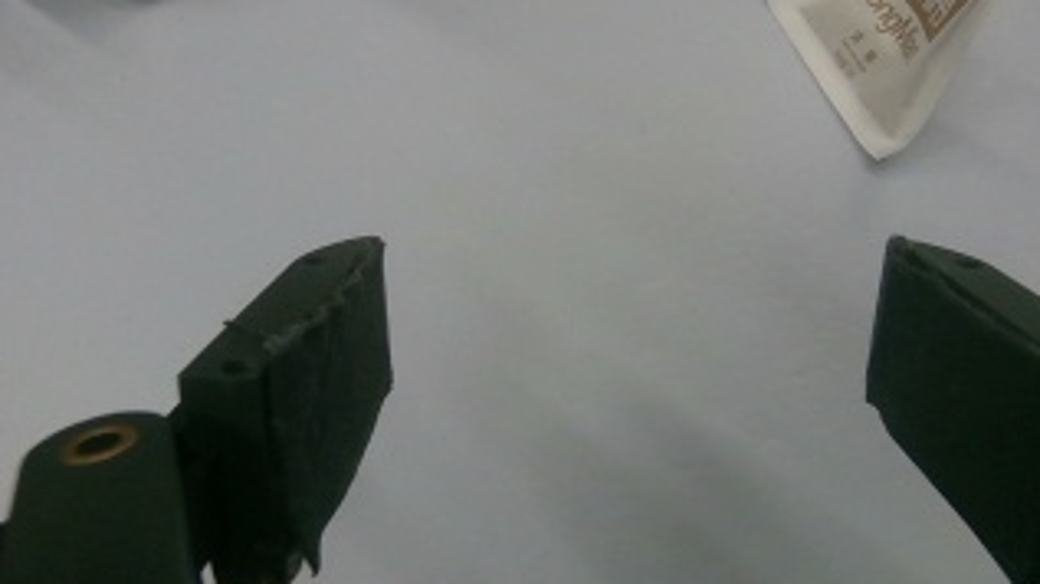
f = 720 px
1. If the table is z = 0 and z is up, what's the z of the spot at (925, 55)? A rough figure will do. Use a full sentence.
The spot at (925, 55) is 2 centimetres above the table.
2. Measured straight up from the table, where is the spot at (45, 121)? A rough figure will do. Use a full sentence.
Relative to the table, the height of the spot at (45, 121) is 0 centimetres.
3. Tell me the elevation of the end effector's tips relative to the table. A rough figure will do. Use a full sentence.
To bring its tips level with the table, the hand must descend 4 centimetres.
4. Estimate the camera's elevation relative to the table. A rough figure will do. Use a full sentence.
The lens's height over the table is 13 centimetres.
